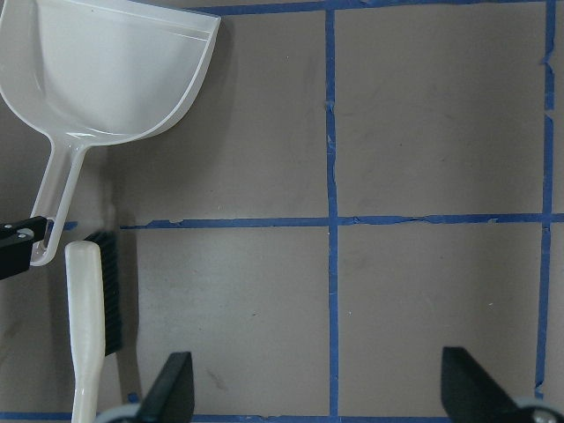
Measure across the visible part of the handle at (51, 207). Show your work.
Physical span ~ 12.6 cm
Edge pixels: (36, 265), (69, 143)
Span in the image = sqrt((69 - 36)**2 + (265 - 143)**2) = 126 px
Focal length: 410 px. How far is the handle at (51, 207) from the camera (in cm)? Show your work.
Distance = focal length * physical span / span in the image = 410 * 12.6 / 126 = 41.0 cm
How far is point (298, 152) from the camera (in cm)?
46.2
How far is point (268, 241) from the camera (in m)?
0.474
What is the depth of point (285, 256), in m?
0.475
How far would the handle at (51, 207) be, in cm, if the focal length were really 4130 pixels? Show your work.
Distance = focal length * physical span / span in the image = 4130 * 12.6 / 126 = 413.0 cm
